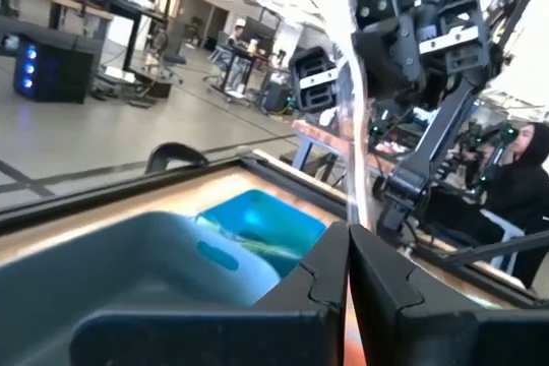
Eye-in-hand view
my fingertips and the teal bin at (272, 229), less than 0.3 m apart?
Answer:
Nope.
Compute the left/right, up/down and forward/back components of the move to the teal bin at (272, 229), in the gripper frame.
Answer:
0.079 m left / 0.179 m down / 0.354 m forward.
